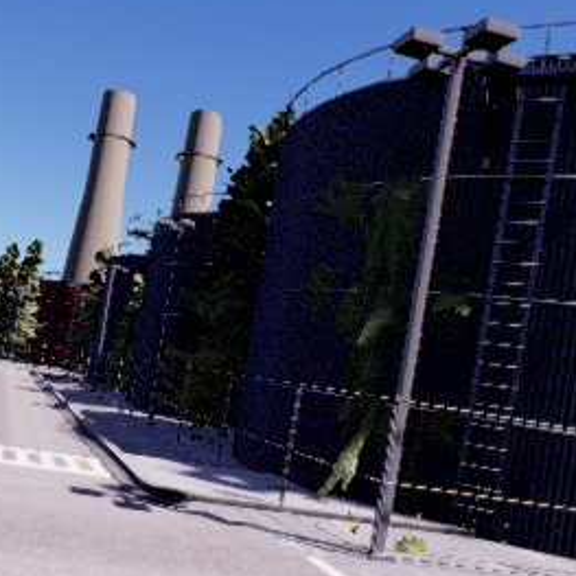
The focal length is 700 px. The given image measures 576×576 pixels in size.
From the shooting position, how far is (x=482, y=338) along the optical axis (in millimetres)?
19161

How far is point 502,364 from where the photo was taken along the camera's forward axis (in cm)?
1919

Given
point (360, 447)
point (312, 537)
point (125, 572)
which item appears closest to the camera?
point (125, 572)

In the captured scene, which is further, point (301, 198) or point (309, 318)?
point (301, 198)

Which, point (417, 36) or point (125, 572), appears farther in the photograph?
point (417, 36)

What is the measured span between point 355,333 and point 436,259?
293cm

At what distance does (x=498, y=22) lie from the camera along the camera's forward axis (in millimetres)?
14224

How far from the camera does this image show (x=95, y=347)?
6437 centimetres

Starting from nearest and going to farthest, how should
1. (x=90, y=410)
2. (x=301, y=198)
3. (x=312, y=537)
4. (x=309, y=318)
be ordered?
1. (x=312, y=537)
2. (x=309, y=318)
3. (x=301, y=198)
4. (x=90, y=410)

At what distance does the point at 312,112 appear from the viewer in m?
24.9

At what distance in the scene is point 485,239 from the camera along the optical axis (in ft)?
65.4

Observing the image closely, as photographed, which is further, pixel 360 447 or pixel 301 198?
pixel 301 198

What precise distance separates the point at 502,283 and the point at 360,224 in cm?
445

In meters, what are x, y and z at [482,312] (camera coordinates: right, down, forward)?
(4.72, 0.74, 19.59)

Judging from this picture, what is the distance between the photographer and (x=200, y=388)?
32.1m

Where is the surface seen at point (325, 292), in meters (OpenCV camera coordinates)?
(0.94, 0.22, 22.20)

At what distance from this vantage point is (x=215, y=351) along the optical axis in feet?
111

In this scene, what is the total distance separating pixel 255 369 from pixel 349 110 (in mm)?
8951

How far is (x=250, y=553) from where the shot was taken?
41.3 feet

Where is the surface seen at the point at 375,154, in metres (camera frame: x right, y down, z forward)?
(2.28, -3.77, 22.06)

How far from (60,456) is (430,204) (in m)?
11.9

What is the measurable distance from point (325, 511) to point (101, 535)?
695 centimetres

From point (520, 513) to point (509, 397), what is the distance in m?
2.85
